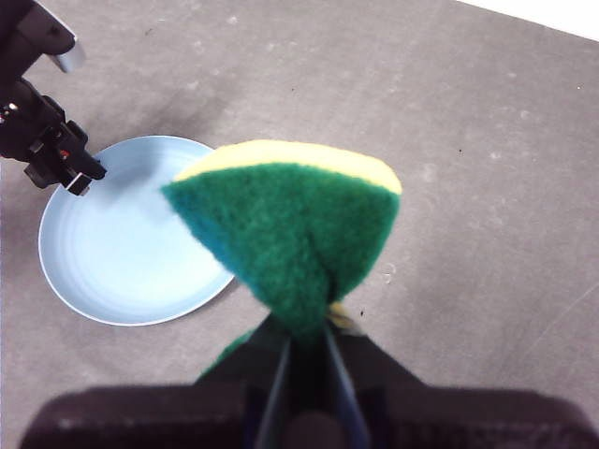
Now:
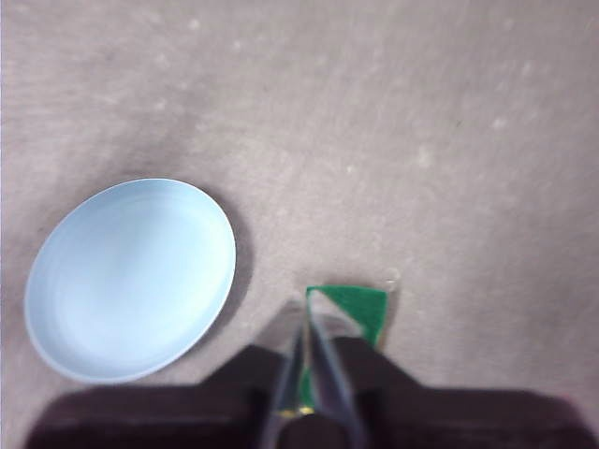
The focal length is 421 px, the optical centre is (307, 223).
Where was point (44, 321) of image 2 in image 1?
[57, 261]
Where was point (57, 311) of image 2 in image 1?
[70, 254]
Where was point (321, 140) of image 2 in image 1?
[339, 143]
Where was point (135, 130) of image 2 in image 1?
[165, 103]
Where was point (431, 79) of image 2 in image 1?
[442, 108]
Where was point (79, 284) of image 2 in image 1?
[94, 233]
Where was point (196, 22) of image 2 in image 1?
[234, 18]
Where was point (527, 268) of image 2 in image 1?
[506, 281]
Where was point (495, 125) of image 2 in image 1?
[491, 157]
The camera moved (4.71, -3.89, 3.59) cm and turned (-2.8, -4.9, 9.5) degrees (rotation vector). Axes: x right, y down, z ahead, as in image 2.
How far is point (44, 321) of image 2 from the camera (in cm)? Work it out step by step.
Match in image 1: (57, 261)
Lens distortion: small
With the camera's turn undone = (57, 261) rotated by (2.8, 4.9, -9.5) degrees = (112, 275)
Disparity in x = 112 - 44 = 68 px
Pixels from centre = 112 - 307 = -195 px
Depth = (focal length × move right - pixels from centre × move ahead) / disparity = (421 × 4.71 - (-195) × 3.59) / 68 = (1982.91 - (-700.05)) / 68 = 2682.96 / 68 = 39.5 cm
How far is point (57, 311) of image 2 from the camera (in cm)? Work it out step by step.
Match in image 1: (70, 254)
Lens distortion: small
With the camera's turn undone = (70, 254) rotated by (2.8, 4.9, -9.5) degrees = (122, 267)
Disparity in x = 122 - 57 = 65 px
Pixels from centre = 122 - 307 = -185 px
Depth = (focal length × move right - pixels from centre × move ahead) / disparity = (421 × 4.71 - (-185) × 3.59) / 65 = (1982.91 - (-664.15)) / 65 = 2647.06 / 65 = 40.7 cm
